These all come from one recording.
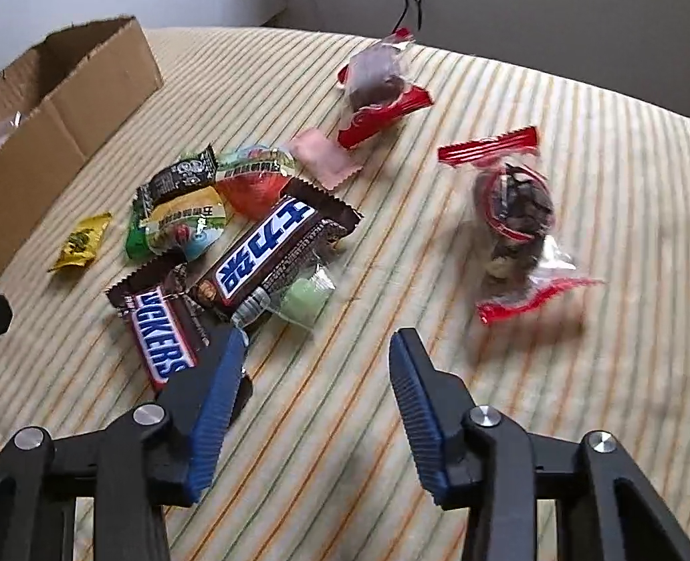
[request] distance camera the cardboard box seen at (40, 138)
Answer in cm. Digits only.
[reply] 19.2
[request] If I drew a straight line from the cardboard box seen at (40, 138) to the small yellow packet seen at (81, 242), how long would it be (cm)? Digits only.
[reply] 7.9
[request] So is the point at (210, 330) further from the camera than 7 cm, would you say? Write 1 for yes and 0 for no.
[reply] 1
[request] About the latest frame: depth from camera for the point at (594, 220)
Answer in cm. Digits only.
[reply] 17.0
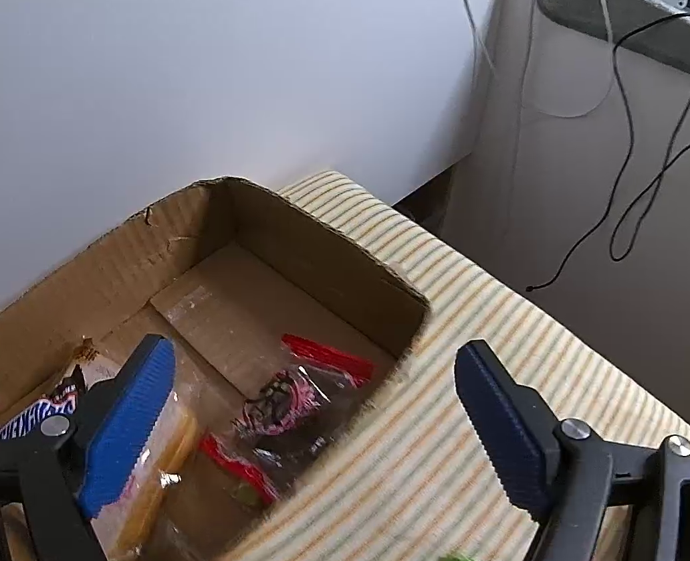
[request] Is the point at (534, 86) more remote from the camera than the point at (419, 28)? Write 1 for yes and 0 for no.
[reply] 1
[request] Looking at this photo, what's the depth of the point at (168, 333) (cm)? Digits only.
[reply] 24.1
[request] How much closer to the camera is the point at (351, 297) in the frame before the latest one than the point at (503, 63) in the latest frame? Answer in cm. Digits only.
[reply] 29.8
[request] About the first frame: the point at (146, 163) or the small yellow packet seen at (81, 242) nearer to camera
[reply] small yellow packet seen at (81, 242)
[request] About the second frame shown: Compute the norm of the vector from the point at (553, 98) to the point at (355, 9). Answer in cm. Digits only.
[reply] 31.2
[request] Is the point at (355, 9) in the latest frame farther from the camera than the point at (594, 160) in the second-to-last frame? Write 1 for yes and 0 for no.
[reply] 1
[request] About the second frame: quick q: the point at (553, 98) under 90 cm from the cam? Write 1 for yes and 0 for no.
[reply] 1
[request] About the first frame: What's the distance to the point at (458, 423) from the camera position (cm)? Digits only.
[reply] 8.0
